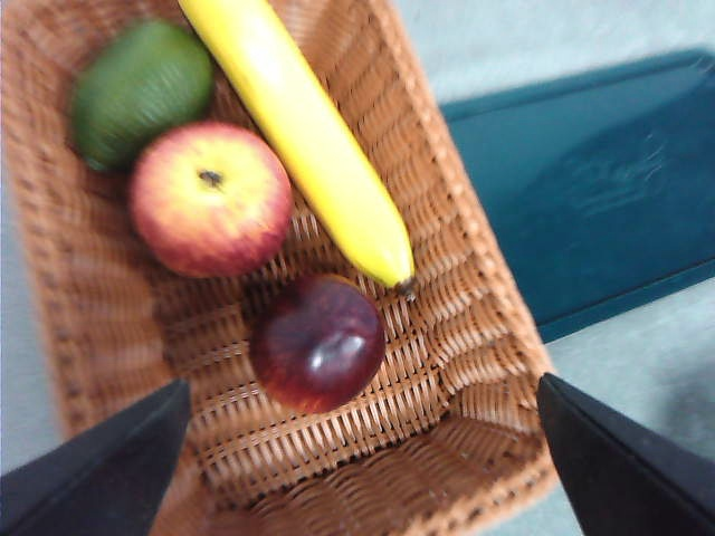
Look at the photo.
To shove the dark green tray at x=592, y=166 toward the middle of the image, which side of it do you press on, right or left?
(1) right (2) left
(1) right
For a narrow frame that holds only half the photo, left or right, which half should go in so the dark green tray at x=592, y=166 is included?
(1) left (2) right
(2) right
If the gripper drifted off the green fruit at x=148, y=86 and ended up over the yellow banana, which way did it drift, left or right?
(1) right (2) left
(1) right
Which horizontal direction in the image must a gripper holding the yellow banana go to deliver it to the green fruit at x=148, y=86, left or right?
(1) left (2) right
(1) left
